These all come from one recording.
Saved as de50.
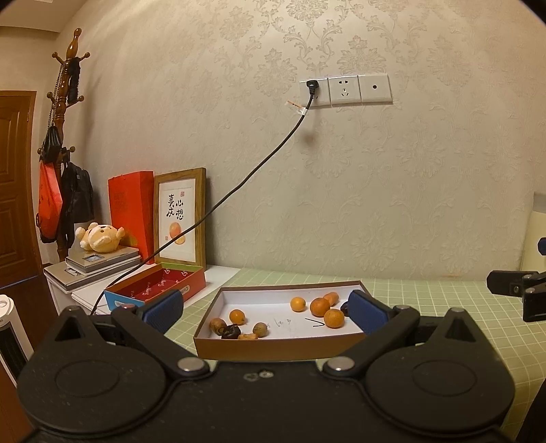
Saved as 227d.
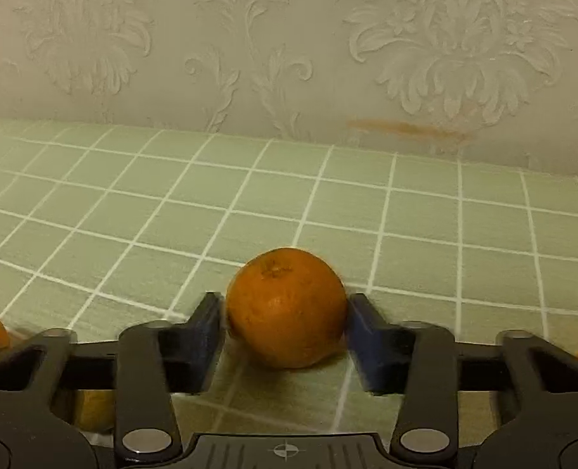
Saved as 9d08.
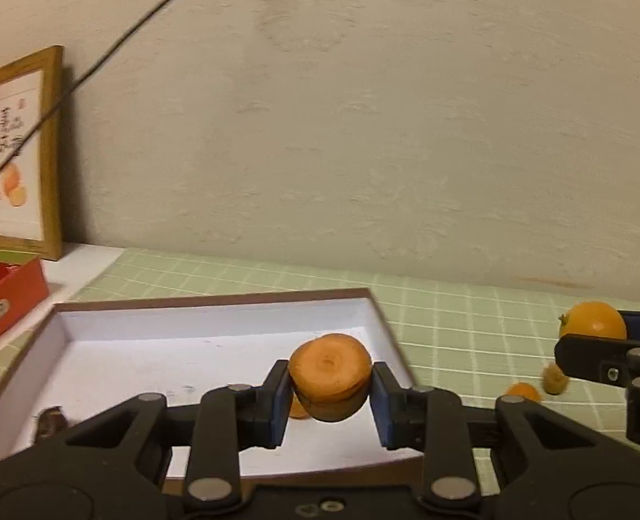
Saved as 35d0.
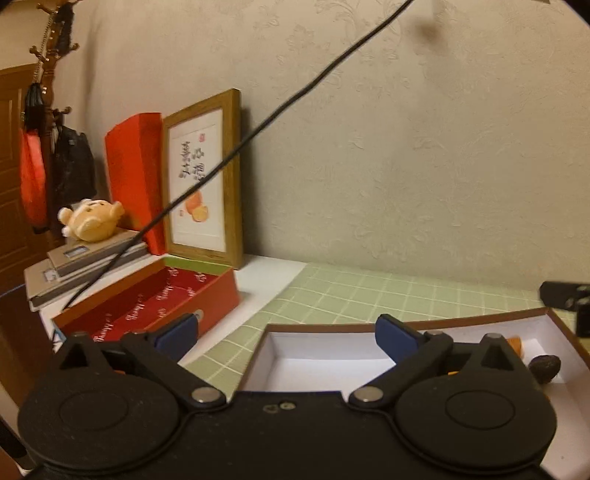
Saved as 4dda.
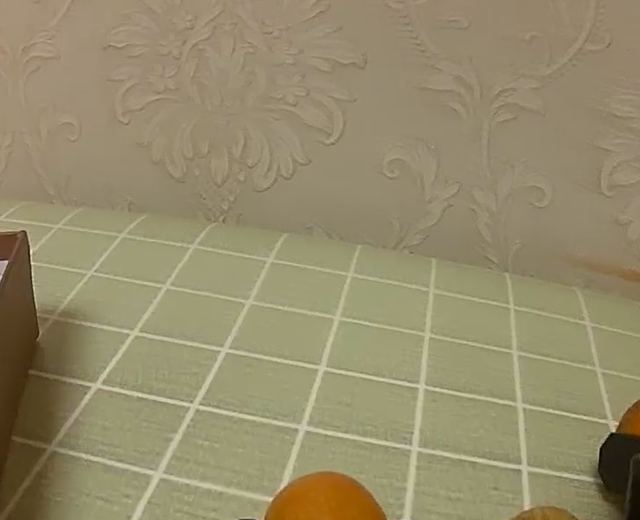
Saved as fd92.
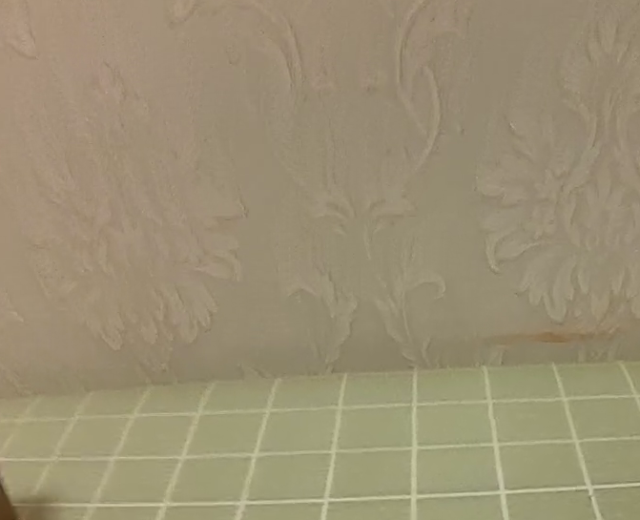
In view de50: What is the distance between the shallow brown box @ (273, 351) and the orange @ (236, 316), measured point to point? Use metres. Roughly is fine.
My estimate is 0.14 m.
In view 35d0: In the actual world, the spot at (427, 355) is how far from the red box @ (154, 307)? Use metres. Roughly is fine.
0.43 m or so.
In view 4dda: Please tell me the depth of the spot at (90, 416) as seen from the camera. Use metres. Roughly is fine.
Its depth is about 0.21 m.
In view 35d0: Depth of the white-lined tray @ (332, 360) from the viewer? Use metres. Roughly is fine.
Estimated at 0.27 m.
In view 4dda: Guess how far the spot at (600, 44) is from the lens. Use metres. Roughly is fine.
0.30 m from the camera.
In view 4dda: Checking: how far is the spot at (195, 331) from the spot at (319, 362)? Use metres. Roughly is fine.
roughly 0.05 m
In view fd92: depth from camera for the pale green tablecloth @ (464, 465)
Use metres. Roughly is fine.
0.30 m, roughly.
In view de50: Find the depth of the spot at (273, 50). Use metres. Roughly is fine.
I'd estimate 0.66 m.
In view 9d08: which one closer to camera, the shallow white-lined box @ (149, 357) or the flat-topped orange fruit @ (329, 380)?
Should be the flat-topped orange fruit.
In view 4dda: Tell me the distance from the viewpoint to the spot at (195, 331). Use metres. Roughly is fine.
About 0.26 m.
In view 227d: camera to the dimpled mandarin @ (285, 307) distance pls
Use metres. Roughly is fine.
Approximately 0.13 m.
